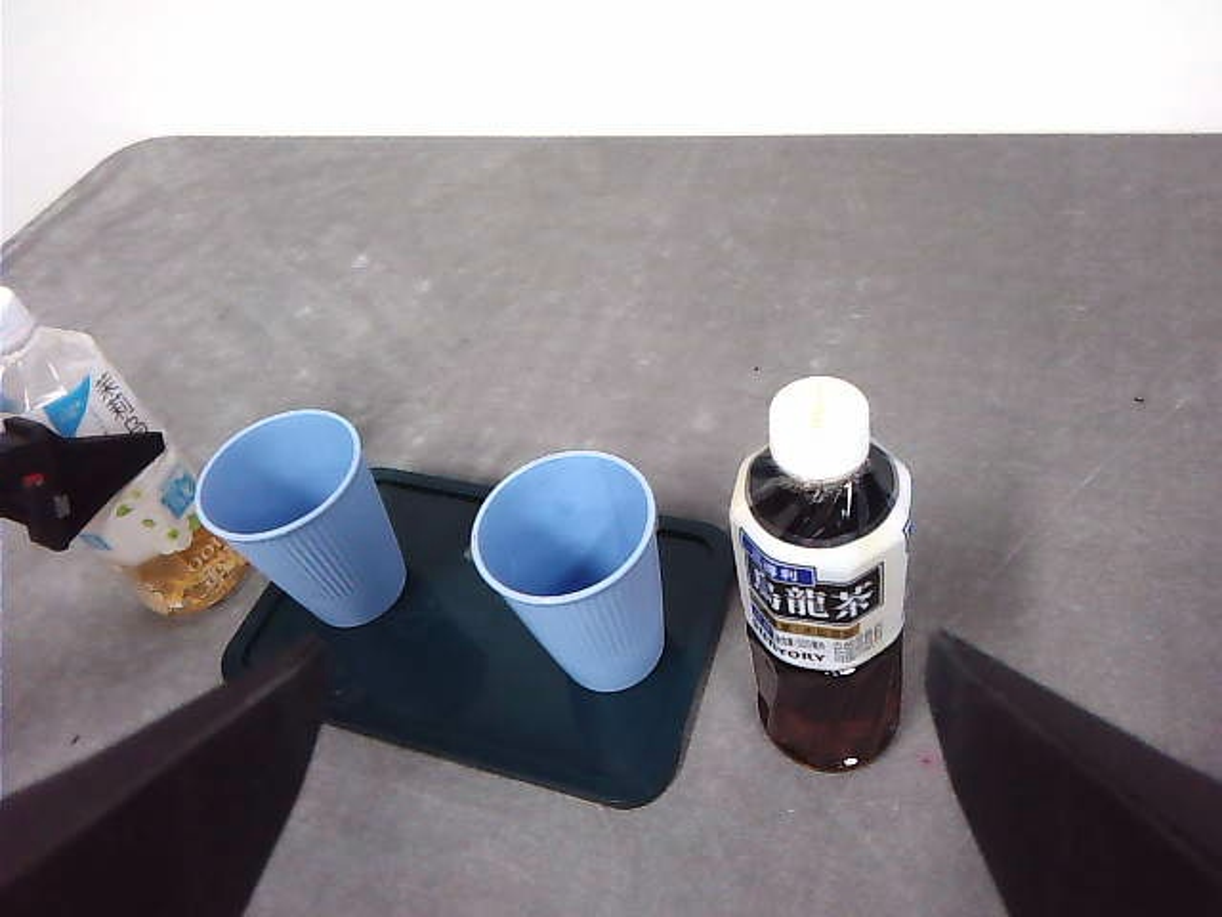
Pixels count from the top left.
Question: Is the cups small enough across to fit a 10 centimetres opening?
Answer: Yep

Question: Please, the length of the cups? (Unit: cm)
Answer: 11.8

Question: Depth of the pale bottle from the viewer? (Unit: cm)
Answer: 44.7

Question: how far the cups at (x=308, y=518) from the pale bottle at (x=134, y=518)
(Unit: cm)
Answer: 11.4

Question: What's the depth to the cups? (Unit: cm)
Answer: 40.4

